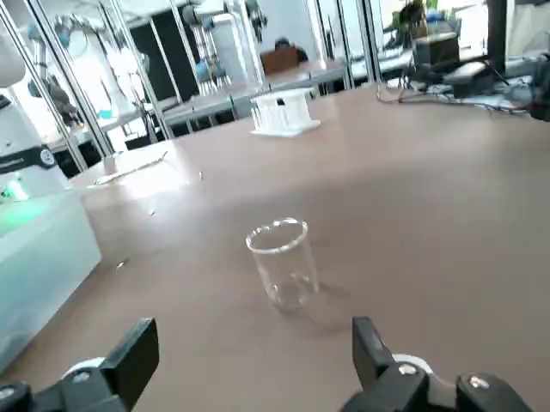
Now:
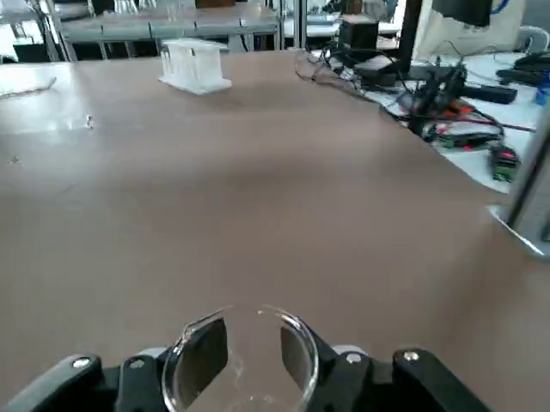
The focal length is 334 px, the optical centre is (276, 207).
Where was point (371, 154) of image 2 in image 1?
[497, 148]
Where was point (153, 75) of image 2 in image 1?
[245, 131]
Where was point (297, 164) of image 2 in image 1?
[415, 172]
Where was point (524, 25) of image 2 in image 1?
out of view
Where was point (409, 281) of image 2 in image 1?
out of view
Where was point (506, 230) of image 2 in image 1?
out of view
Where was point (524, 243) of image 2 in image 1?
out of view
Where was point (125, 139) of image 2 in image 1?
[235, 183]
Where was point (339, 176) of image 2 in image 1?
[468, 174]
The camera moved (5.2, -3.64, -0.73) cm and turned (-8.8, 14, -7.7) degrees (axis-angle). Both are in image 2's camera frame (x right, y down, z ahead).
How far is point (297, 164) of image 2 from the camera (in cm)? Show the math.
In image 1: (415, 172)
Lens distortion: small
Without the rotation = (415, 172) rotated by (8.8, -14, 7.7) degrees = (335, 136)
Shift in x = 335 - 297 = 38 px
Pixels from centre = 335 - 276 = 59 px
Depth = (focal length * move right - pixels from centre * move ahead) / shift = (334 * 5.2 - 59 * (-0.73)) / 38 = (1736.8 - (-43.07)) / 38 = 1779.87 / 38 = 46.8 cm
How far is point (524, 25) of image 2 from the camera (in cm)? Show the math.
In image 1: out of view, so can't triangulate
Estimated depth ≈ 110.9 cm
